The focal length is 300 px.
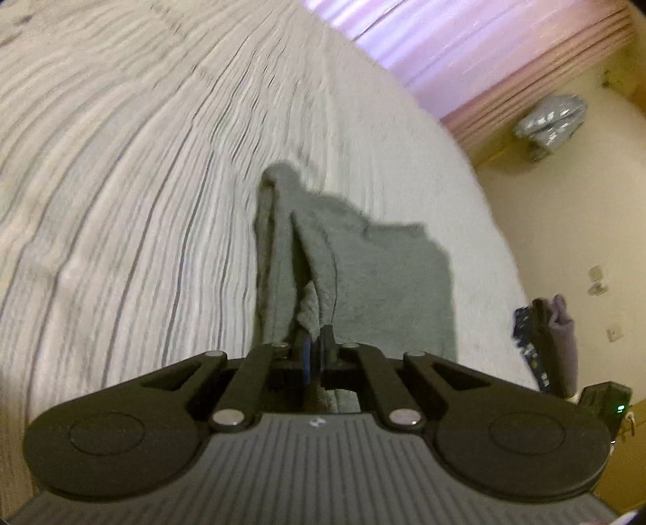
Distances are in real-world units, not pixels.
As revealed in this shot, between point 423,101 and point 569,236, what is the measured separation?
1.258 meters

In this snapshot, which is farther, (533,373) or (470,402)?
(533,373)

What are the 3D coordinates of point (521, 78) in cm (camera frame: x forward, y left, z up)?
(131.5, -127.2, 119.9)

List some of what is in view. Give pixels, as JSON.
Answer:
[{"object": "striped bedspread", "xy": [141, 181]}, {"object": "grey garment", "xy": [363, 275]}]

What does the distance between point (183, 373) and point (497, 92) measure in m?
2.120

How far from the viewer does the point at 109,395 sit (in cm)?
6.0

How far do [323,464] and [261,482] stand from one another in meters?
0.013

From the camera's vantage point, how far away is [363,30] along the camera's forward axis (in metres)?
1.262

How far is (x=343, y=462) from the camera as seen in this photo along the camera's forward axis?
0.165 feet

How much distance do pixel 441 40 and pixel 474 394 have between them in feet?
6.201

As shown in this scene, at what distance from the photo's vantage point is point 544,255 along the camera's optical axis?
153.8 cm

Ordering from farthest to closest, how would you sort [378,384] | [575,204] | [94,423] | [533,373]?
[575,204], [533,373], [378,384], [94,423]

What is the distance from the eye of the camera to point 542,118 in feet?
4.550

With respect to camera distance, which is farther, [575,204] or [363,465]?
[575,204]

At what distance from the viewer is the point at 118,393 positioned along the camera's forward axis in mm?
62

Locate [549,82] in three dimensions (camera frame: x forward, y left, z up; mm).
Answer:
(1272, -1510, 1230)

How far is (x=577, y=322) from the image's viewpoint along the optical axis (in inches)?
50.54

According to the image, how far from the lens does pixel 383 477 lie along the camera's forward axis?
0.046 meters
